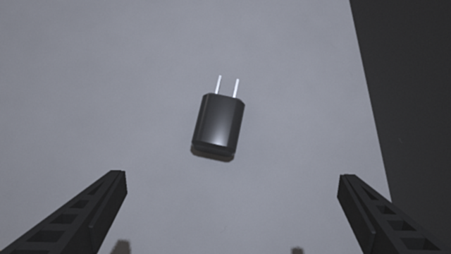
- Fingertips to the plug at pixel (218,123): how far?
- 0.088 meters
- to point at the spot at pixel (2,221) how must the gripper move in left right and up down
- left: 0.144 meters, then down: 0.060 meters
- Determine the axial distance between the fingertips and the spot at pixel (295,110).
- 0.117 meters
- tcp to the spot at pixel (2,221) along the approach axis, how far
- 0.051 meters
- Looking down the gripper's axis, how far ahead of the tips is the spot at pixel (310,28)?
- 0.166 meters
